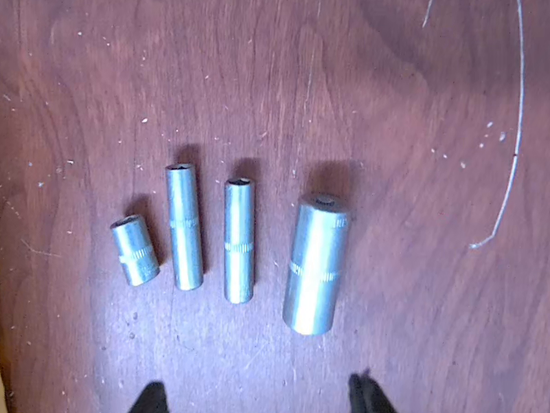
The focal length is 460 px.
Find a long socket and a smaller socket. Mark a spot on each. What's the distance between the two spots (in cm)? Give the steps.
Long socket: at (184, 203), depth ≈ 17.8 cm
Smaller socket: at (138, 261), depth ≈ 18.2 cm
Gap across the image ≈ 2.9 cm
Depth gap = 18.2 − 17.8 = 0.4 cm
Distance = √(gap across the image² + depth gap²) = √(2.9² + 0.4²) = 2.9 cm
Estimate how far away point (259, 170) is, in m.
0.182
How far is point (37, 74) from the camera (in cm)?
19.0
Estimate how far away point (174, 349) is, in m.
0.200
